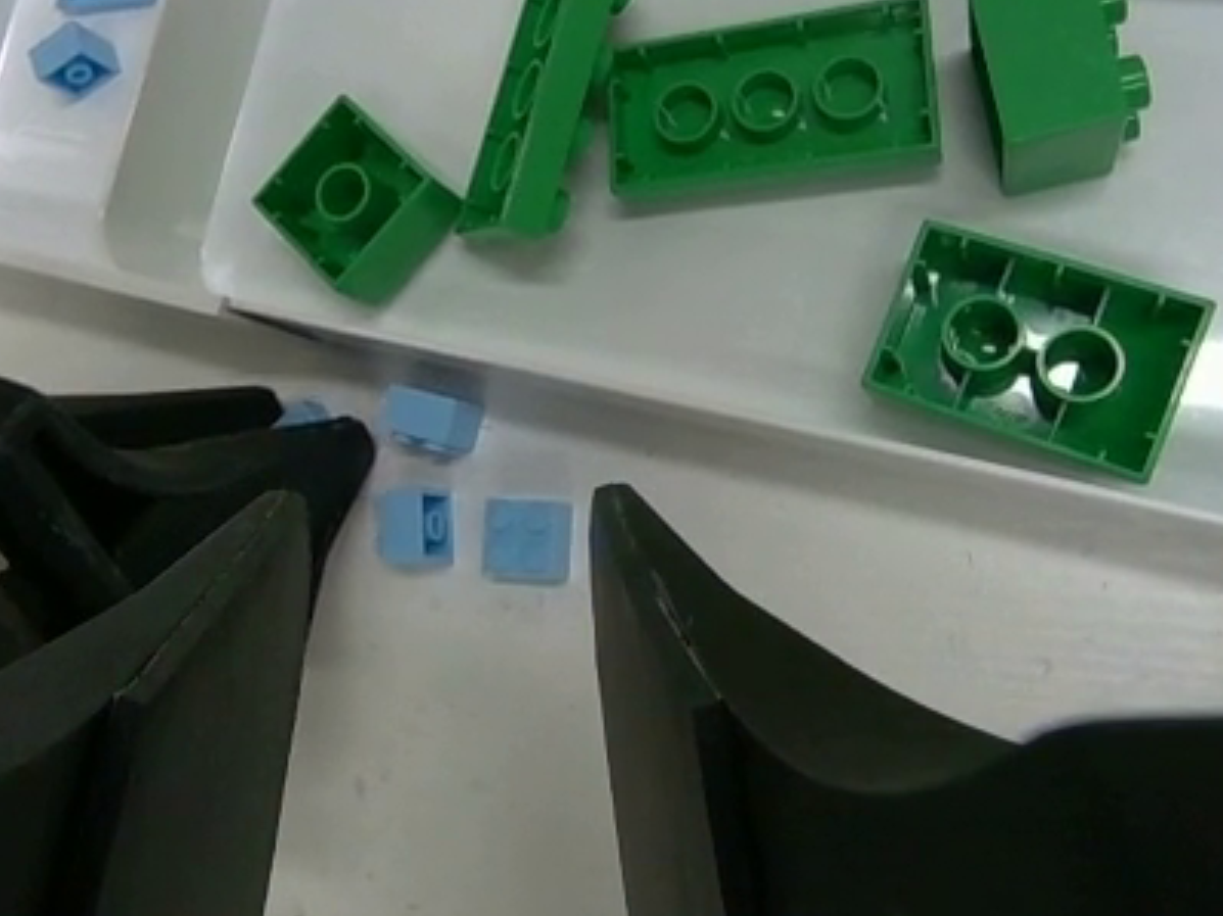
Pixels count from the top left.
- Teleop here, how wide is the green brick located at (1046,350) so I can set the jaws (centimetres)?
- about 3.1 cm
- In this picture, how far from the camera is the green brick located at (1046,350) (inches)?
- about 8.0 in
